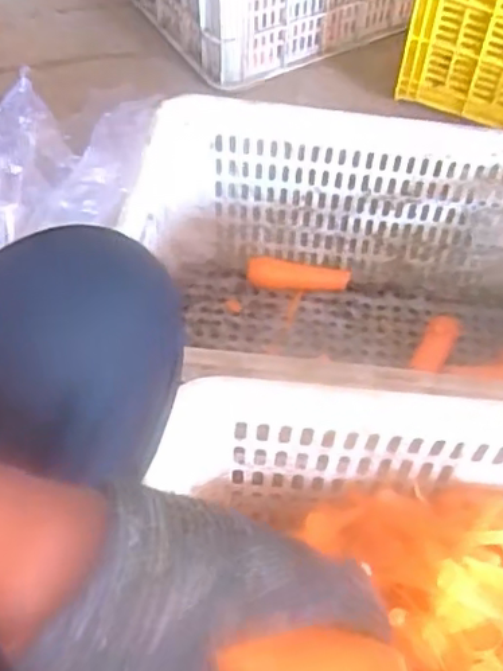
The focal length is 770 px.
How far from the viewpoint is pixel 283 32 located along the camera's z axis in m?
1.275

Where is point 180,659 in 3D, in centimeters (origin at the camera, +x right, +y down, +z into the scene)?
(-2.3, 11.0, 27.3)

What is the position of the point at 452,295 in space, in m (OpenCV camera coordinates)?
(0.283, -0.057, 1.060)

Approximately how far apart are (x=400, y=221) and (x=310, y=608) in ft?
2.407

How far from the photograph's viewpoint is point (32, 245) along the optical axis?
498 mm

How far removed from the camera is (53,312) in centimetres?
47.5

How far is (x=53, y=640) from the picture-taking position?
0.267m

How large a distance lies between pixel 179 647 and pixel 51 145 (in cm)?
73.5

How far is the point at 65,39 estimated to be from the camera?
1.334 metres

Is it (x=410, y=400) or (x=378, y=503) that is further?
(x=378, y=503)

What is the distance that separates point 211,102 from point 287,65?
1.768ft

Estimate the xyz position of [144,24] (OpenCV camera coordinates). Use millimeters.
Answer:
(-191, -560, 1368)

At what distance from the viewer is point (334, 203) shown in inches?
37.44

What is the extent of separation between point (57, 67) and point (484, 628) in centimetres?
112.2

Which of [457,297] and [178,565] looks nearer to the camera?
[178,565]

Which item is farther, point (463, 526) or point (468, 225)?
point (468, 225)

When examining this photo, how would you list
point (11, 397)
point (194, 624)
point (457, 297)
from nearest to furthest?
point (194, 624) → point (11, 397) → point (457, 297)

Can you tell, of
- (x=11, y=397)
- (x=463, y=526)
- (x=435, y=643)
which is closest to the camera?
(x=11, y=397)

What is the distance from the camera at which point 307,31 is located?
1310 millimetres

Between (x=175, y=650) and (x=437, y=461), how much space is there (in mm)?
411

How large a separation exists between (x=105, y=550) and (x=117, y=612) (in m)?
0.021

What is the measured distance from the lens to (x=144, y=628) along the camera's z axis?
0.269m

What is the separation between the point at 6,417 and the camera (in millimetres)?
436
